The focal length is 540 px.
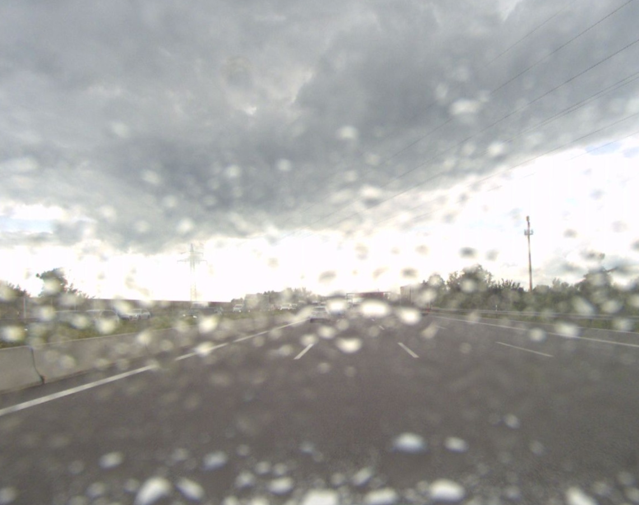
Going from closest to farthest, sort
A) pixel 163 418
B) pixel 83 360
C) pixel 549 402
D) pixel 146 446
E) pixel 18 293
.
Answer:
pixel 146 446
pixel 163 418
pixel 549 402
pixel 83 360
pixel 18 293

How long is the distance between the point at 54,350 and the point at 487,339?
16.5 m

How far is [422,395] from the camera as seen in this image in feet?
29.3

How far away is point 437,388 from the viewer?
962cm

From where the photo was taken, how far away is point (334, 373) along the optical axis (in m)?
11.8

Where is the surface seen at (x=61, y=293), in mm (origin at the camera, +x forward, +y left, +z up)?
(71978, 33052, -5498)

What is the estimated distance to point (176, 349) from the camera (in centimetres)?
1980

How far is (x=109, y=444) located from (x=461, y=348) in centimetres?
1395

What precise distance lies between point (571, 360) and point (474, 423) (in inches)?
330

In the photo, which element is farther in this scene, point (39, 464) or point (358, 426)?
point (358, 426)

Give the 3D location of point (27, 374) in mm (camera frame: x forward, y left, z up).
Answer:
(11051, 5823, -2443)

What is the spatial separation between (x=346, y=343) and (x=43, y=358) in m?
12.3

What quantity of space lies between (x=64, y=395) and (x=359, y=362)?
718 cm

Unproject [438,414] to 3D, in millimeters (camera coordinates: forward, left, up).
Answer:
(7268, -1677, -2213)

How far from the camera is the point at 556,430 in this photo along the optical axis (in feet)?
20.2

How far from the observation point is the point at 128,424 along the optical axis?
7262 millimetres

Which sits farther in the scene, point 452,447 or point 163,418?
point 163,418

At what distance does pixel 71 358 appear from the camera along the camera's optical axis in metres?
12.9

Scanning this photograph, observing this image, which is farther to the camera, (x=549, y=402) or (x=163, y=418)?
(x=549, y=402)

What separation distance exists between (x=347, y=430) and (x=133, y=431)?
2.72 m

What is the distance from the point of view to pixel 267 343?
74.8 feet

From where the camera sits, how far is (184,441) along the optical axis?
6.10 meters

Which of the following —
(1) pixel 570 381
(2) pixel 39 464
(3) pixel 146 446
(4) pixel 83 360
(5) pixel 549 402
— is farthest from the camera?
(4) pixel 83 360
